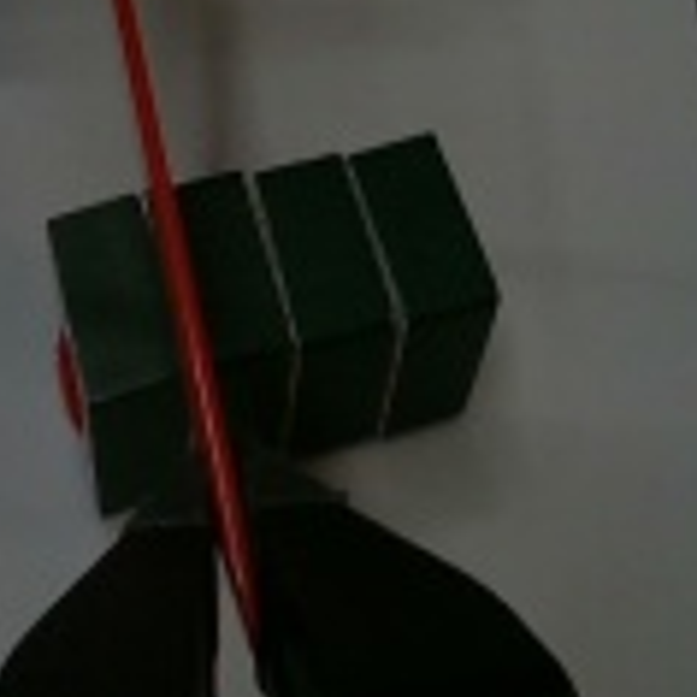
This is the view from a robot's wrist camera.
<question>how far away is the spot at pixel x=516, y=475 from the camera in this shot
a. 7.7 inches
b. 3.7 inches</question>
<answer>a</answer>
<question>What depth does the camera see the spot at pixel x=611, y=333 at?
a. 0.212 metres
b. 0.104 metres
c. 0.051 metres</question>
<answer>a</answer>
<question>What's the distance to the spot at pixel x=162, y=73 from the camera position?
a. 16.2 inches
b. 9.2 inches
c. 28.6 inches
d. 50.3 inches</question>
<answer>b</answer>
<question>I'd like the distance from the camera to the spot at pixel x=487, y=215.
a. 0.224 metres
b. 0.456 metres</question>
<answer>a</answer>
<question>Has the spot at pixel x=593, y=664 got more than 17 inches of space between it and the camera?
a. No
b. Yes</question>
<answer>a</answer>
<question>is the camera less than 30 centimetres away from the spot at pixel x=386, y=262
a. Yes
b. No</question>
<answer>a</answer>
